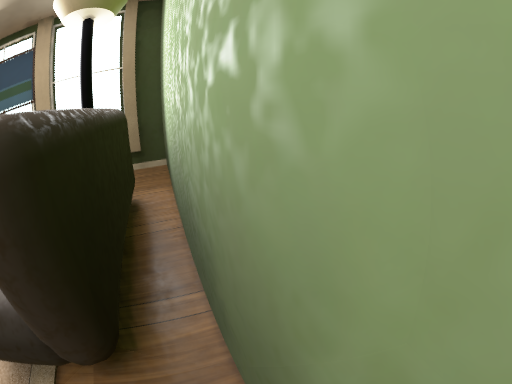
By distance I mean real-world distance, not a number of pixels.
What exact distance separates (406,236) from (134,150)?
136.56 inches

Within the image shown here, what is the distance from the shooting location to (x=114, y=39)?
7.335 feet

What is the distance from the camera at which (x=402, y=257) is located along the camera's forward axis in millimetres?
78

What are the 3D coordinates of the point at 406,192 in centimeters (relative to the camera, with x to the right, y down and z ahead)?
(5.9, 0.0, 7.4)

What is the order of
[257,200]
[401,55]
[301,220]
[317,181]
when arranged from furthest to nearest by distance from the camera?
1. [257,200]
2. [301,220]
3. [317,181]
4. [401,55]

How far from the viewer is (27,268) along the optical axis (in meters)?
0.293

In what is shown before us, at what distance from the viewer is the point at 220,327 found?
77.9cm

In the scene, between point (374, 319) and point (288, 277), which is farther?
point (288, 277)

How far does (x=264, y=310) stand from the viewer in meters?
0.250

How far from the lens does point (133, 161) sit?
121.13 inches

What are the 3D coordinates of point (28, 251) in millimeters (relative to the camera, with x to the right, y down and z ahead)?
(-502, 131, 296)

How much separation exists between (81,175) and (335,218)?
0.799 meters

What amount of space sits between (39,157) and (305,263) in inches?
22.51

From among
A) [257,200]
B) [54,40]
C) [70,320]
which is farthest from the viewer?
[54,40]

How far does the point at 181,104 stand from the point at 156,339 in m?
0.940

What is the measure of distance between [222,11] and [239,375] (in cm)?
100.0

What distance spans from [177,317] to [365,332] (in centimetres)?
101.7

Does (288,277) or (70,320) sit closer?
(288,277)

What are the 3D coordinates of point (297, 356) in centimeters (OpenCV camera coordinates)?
(4.3, 17.0, 18.4)

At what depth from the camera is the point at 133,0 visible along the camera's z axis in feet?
6.700

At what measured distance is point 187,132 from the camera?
1.948 ft

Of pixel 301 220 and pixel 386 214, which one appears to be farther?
pixel 301 220

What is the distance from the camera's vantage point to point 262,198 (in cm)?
20.2
